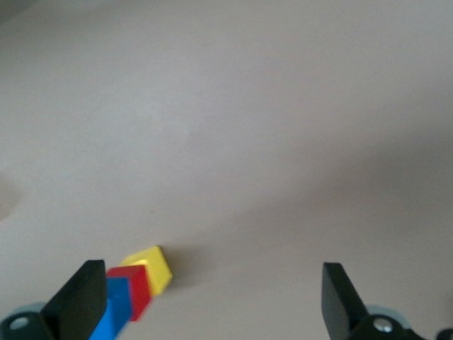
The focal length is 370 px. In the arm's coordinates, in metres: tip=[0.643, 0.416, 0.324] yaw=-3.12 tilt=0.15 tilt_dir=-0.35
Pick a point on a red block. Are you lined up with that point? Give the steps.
Red block: at (135, 273)
Going straight down, the gripper lands at: (267, 167)
Error right in the picture ~ -0.150 m
Error up in the picture ~ -0.115 m
Picture right, in the arm's axes = (cos(yaw), sin(yaw)) = (cos(-3.12), sin(-3.12)) = (-1.000, -0.022)
Picture up, in the arm's axes = (-sin(yaw), cos(yaw)) = (0.022, -1.000)
Move = error right * picture right + error up * picture up = -0.150 * (-1.000, -0.022) + (-0.115) * (0.022, -1.000) = (0.147, 0.118) m
Target = tip + move = (0.643, 0.416) + (0.147, 0.118) = (0.790, 0.534) m
Distance to move = sqrt(0.147**2 + 0.118**2) = 0.189 m
Lined up (within 0.02 m)? 0.189 >= 0.02, so no
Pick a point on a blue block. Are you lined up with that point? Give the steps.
Blue block: at (118, 312)
Going straight down, the gripper lands at: (267, 167)
Error right in the picture ~ -0.144 m
Error up in the picture ~ -0.132 m
Picture right, in the arm's axes = (cos(yaw), sin(yaw)) = (cos(-3.12), sin(-3.12)) = (-1.000, -0.022)
Picture up, in the arm's axes = (-sin(yaw), cos(yaw)) = (0.022, -1.000)
Move = error right * picture right + error up * picture up = -0.144 * (-1.000, -0.022) + (-0.132) * (0.022, -1.000) = (0.141, 0.135) m
Target = tip + move = (0.643, 0.416) + (0.141, 0.135) = (0.784, 0.551) m
Distance to move = sqrt(0.141**2 + 0.135**2) = 0.195 m
Lined up (within 0.02 m)? 0.195 >= 0.02, so no
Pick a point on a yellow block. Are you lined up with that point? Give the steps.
Yellow block: at (149, 257)
Going straight down, the gripper lands at: (267, 167)
Error right in the picture ~ -0.153 m
Error up in the picture ~ -0.116 m
Picture right, in the arm's axes = (cos(yaw), sin(yaw)) = (cos(-3.12), sin(-3.12)) = (-1.000, -0.022)
Picture up, in the arm's axes = (-sin(yaw), cos(yaw)) = (0.022, -1.000)
Move = error right * picture right + error up * picture up = -0.153 * (-1.000, -0.022) + (-0.116) * (0.022, -1.000) = (0.150, 0.119) m
Target = tip + move = (0.643, 0.416) + (0.150, 0.119) = (0.793, 0.535) m
Distance to move = sqrt(0.150**2 + 0.119**2) = 0.191 m
Lined up (within 0.02 m)? 0.191 >= 0.02, so no
